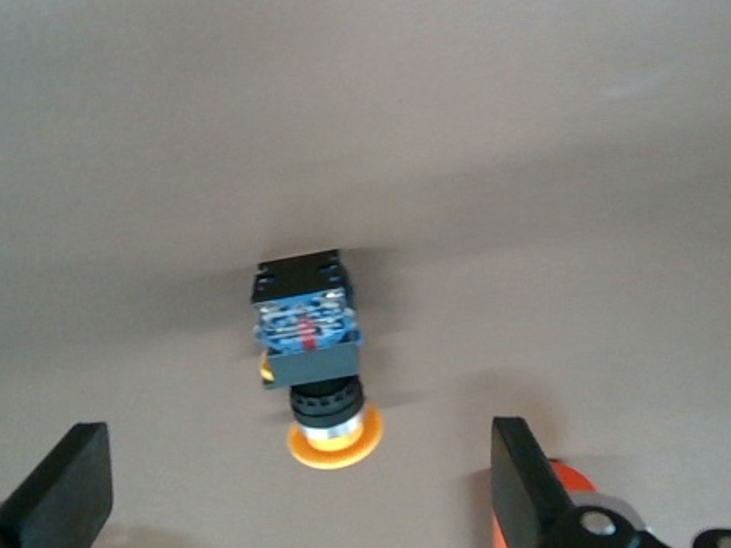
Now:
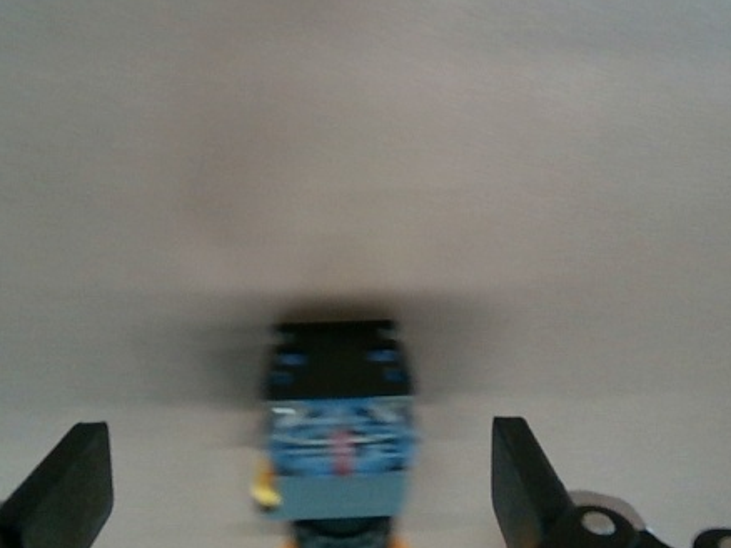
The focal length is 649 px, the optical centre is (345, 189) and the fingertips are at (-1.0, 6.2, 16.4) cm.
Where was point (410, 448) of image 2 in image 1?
[352, 324]
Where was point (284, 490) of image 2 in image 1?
[272, 366]
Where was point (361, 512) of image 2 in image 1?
[329, 375]
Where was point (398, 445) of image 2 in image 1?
[343, 323]
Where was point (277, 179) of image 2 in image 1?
[237, 162]
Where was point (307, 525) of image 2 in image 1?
[295, 390]
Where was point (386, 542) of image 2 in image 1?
[354, 399]
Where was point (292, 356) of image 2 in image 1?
[266, 278]
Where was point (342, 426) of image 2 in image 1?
[304, 314]
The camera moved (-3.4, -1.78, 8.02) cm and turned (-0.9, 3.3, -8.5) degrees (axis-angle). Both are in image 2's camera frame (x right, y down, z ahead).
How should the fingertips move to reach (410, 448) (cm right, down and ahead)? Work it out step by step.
Match in image 1: (352, 324)
Lens distortion: small
With the camera's turn undone = (352, 324) rotated by (0.9, -3.3, 8.5) degrees = (296, 310)
Shift in y = 310 - 448 = -138 px
Pixels from centre = 310 - 189 = 121 px
Depth = (focal length * move down - pixels from centre * move ahead) / shift = (649 * (-1.78) - 121 * 8.02) / (-138) = (-1155.22 - 970.42) / (-138) = -2125.64 / (-138) = 15.4 cm
Right of the camera = (x - centre x) * depth / focal length = (410 - 345) * 15.4 / 649 = 1.5 cm
Down from the camera = (y - centre y) * depth / focal length = (448 - 189) * 15.4 / 649 = 6.1 cm
Offset = (right, down, depth) - fingertips = (1.5, 6.1, 15.4) - (-1.0, 6.2, 16.4) = (2.5, -0.1, -1.0) cm
Between the fingers? maybe
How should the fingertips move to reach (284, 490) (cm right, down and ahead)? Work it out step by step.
Match in image 1: (272, 366)
Lens distortion: small
With the camera's turn undone = (272, 366) rotated by (0.9, -3.3, 8.5) degrees = (210, 341)
Shift in y = 341 - 490 = -149 px
Pixels from centre = 341 - 189 = 152 px
Depth = (focal length * move down - pixels from centre * move ahead) / shift = (649 * (-1.78) - 152 * 8.02) / (-149) = (-1155.22 - 1219.04) / (-149) = -2374.26 / (-149) = 15.9 cm
Right of the camera = (x - centre x) * depth / focal length = (284 - 345) * 15.9 / 649 = -1.5 cm
Down from the camera = (y - centre y) * depth / focal length = (490 - 189) * 15.9 / 649 = 7.4 cm
Offset = (right, down, depth) - fingertips = (-1.5, 7.4, 15.9) - (-1.0, 6.2, 16.4) = (-0.5, 1.2, -0.5) cm
Between the fingers? maybe
